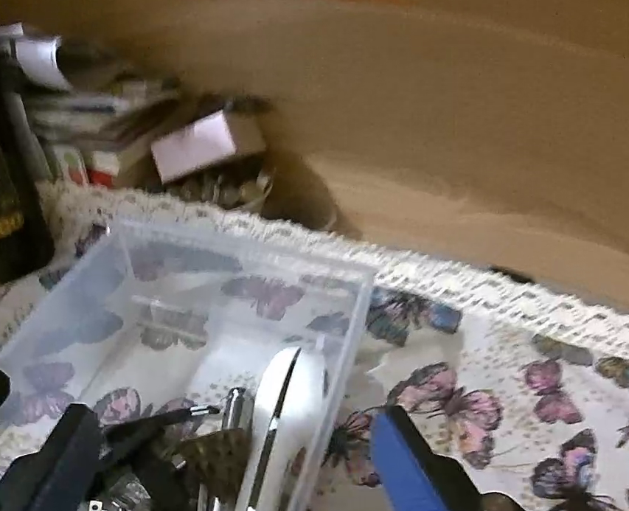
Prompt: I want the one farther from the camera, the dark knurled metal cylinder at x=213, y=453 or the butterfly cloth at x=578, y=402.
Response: the butterfly cloth

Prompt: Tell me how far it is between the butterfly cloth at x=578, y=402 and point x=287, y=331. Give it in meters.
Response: ~0.208 m

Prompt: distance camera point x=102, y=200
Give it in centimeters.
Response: ~34.0 cm

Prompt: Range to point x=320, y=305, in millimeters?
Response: ~262 mm

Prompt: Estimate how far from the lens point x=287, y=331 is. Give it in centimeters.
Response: ~29.1 cm

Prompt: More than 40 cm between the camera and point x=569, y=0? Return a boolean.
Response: false

